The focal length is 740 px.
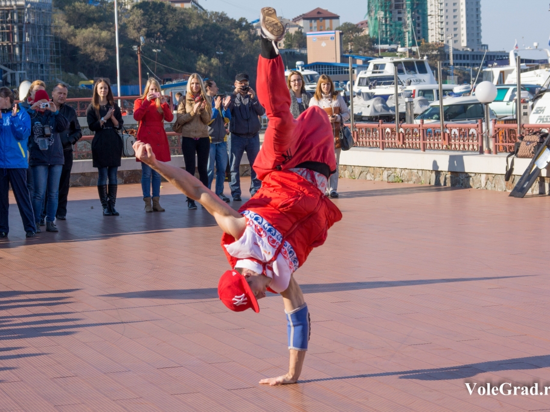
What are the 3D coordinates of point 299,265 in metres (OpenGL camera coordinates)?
(0.13, -0.30, -3.79)

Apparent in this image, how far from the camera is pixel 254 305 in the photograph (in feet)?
11.1

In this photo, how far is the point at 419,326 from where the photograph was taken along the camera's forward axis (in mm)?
4998

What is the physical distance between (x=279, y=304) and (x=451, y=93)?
1309 inches

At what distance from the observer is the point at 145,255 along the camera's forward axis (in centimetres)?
795

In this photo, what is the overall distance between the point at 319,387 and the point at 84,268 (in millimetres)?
4056

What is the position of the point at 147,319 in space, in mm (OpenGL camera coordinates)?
(-933, -831, -5416)

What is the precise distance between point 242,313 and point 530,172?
736 centimetres

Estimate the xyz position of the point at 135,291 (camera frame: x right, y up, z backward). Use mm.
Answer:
(-1193, -728, -6328)

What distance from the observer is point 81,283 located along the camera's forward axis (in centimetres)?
668

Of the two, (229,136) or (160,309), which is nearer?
(160,309)

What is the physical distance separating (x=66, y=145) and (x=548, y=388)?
25.5 ft

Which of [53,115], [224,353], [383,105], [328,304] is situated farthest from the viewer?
[383,105]

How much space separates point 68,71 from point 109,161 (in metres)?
70.6

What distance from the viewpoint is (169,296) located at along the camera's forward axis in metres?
6.09

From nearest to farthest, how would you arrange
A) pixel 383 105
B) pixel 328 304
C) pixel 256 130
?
pixel 328 304
pixel 256 130
pixel 383 105

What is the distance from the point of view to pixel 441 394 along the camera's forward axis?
376cm

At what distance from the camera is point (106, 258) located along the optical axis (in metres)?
7.85

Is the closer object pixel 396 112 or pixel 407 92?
pixel 396 112

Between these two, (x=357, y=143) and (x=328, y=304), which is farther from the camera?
(x=357, y=143)

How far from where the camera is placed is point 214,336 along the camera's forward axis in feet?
16.1

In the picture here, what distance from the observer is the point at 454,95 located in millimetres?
37663

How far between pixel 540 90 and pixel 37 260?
39.3ft
